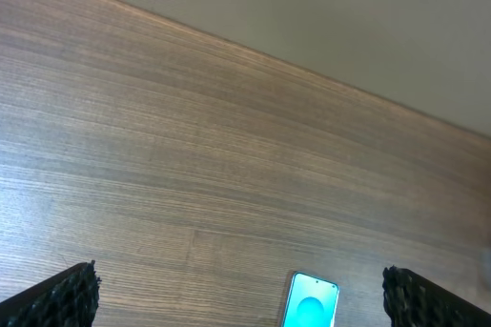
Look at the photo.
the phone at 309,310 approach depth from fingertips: 21 cm
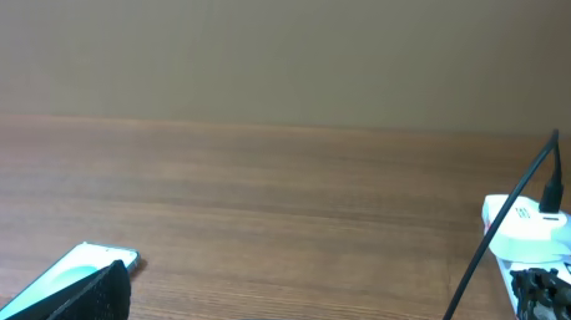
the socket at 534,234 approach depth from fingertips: 19 cm
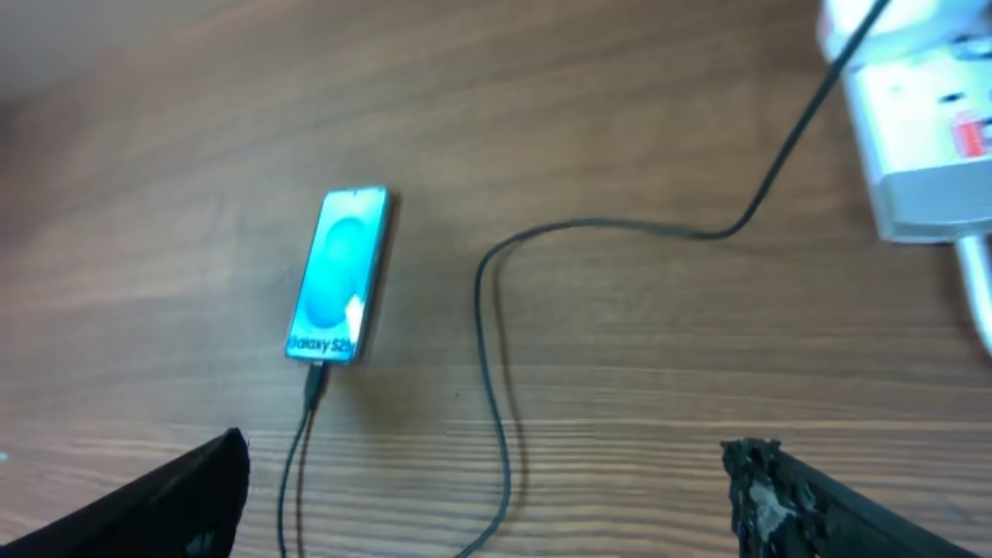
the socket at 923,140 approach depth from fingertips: 20 cm
